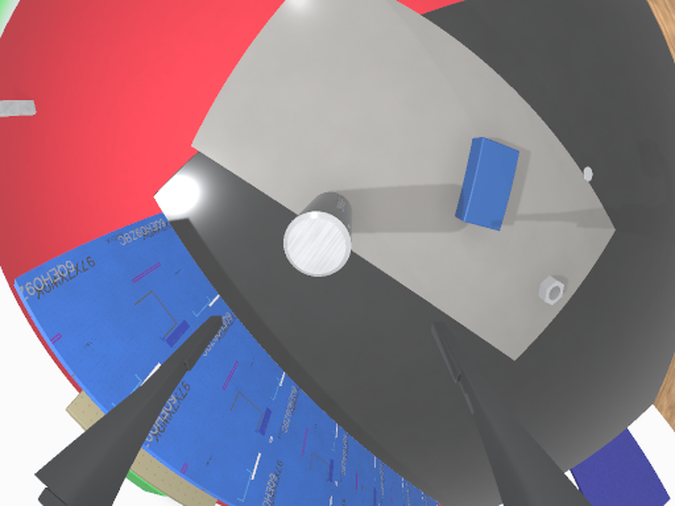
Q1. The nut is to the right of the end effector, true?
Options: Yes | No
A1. Yes

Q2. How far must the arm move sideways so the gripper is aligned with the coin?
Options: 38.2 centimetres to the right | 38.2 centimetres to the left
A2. 38.2 centimetres to the right

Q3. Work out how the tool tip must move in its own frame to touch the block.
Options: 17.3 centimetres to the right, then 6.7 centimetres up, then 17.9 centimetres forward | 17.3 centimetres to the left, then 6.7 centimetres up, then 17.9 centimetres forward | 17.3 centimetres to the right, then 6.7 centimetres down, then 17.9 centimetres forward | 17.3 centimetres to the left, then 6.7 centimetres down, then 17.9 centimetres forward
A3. 17.3 centimetres to the right, then 6.7 centimetres up, then 17.9 centimetres forward

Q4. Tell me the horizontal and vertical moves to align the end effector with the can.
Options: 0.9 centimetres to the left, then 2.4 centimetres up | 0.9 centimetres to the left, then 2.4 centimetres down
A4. 0.9 centimetres to the left, then 2.4 centimetres up

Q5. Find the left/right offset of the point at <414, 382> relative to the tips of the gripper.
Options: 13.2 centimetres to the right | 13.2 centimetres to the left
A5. 13.2 centimetres to the right

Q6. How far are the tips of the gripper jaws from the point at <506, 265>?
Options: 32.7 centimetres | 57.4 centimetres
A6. 32.7 centimetres

